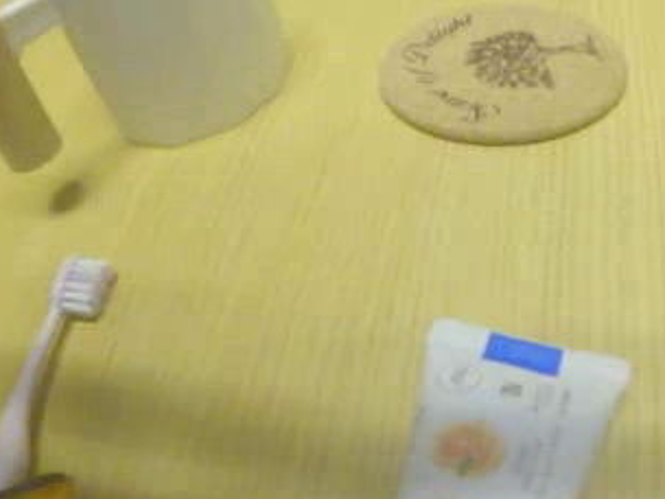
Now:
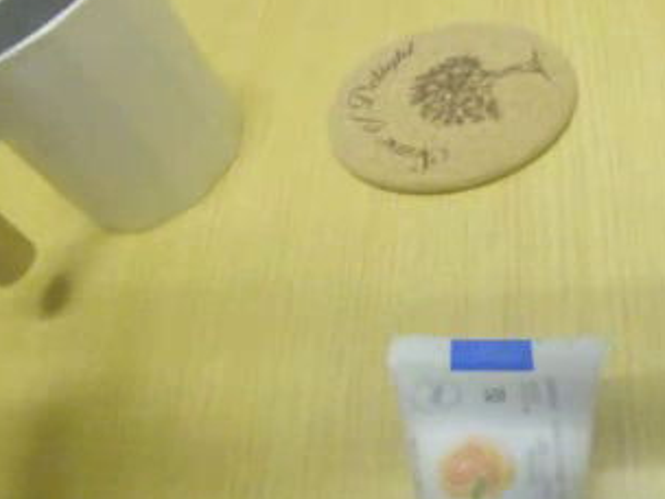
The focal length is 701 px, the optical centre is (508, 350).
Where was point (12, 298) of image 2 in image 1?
[24, 188]
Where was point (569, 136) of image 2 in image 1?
[618, 113]
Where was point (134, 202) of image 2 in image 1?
[169, 118]
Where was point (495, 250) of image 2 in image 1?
[536, 203]
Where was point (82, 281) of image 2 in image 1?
[98, 186]
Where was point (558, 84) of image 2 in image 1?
[610, 66]
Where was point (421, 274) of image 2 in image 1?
[460, 216]
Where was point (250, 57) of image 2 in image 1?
[304, 10]
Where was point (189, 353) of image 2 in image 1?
[202, 266]
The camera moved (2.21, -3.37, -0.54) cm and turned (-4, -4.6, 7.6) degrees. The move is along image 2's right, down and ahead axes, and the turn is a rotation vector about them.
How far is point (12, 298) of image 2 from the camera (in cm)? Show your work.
In image 1: (24, 188)
Lens distortion: too large to triangulate
Depth by eye: about 24.3 cm
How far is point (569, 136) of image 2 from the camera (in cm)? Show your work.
In image 1: (618, 113)
Lens distortion: too large to triangulate
Depth by eye: about 23.2 cm
